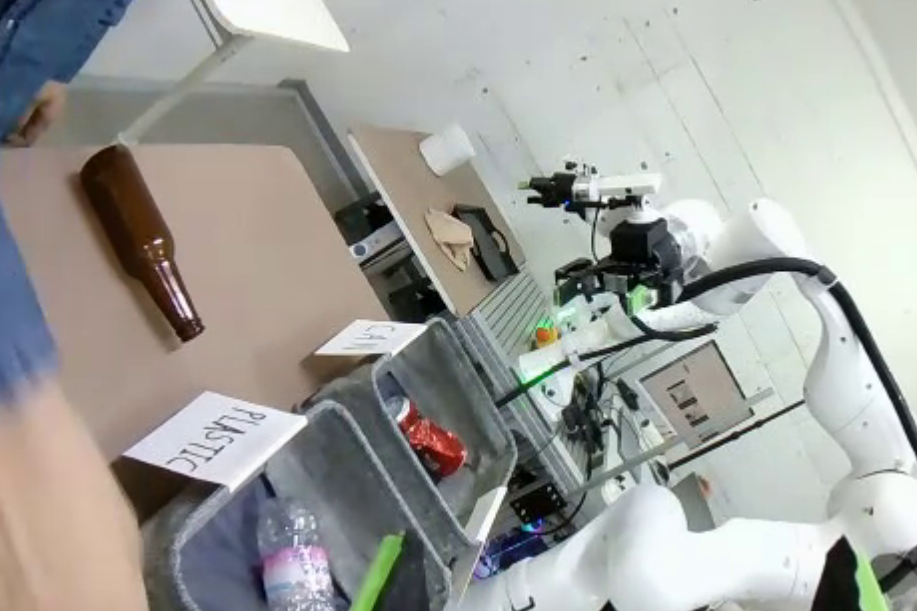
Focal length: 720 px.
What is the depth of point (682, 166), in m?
3.221
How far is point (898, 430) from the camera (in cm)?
76.6
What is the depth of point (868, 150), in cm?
306.0
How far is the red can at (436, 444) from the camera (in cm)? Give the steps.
Real span ~ 11.5 cm
Edges: (405, 397), (455, 472)
Span in the image = sqrt((455 - 405)**2 + (472 - 397)**2) = 90 px
Depth = focal length * real span / span in the image = 720 * 11.5 / 90 = 92.0 cm
